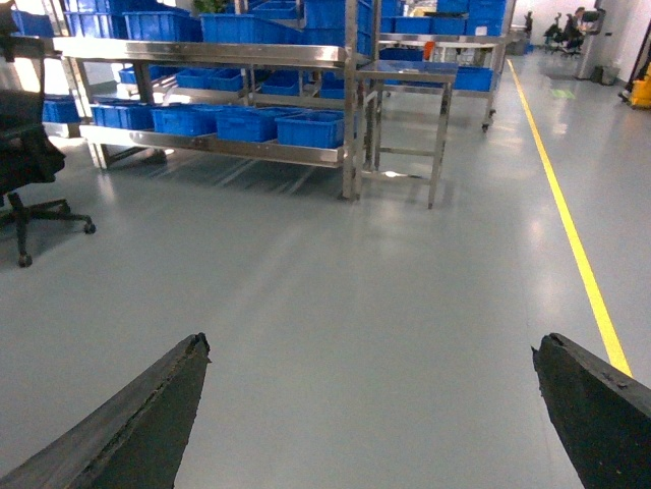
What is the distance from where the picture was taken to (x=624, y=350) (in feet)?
4.87

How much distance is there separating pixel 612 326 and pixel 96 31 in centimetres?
314.7

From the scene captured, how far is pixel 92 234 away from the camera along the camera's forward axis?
7.305 ft

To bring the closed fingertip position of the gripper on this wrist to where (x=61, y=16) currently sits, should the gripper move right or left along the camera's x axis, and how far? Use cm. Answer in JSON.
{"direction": "left", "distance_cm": 172.0}

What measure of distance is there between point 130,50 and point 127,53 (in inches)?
1.30

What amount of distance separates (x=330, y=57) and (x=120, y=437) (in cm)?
228.2

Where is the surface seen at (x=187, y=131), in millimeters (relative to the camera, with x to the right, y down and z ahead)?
(-917, -773, 2598)

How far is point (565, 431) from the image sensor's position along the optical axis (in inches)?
3.48

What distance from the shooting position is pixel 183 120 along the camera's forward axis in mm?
2573

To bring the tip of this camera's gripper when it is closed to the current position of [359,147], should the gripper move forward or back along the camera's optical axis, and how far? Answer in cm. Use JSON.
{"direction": "forward", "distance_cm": 238.9}

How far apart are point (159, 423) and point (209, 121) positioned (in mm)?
2917

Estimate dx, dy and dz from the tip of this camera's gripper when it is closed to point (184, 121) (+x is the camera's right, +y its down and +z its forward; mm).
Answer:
(-936, -852, 2470)

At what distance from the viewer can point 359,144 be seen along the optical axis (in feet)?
8.14

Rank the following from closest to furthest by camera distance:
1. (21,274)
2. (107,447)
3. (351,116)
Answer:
1. (107,447)
2. (21,274)
3. (351,116)

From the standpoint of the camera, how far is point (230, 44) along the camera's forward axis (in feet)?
7.32

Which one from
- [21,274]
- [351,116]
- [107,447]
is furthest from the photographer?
[351,116]

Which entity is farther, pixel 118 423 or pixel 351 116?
pixel 351 116

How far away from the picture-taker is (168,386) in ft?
0.26

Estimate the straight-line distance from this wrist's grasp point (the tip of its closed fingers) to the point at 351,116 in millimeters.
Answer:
2381

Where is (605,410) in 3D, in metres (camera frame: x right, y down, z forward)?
(0.052, 0.030, 0.077)

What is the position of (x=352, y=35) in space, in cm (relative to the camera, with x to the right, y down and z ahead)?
(11.0, -114.5, 213.6)

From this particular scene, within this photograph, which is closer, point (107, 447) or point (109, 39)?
point (107, 447)

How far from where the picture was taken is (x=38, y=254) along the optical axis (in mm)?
2048

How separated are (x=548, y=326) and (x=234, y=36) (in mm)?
2144

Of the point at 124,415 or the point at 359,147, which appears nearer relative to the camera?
the point at 124,415

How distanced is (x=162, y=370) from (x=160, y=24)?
9.034 feet

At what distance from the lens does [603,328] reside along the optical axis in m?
1.59
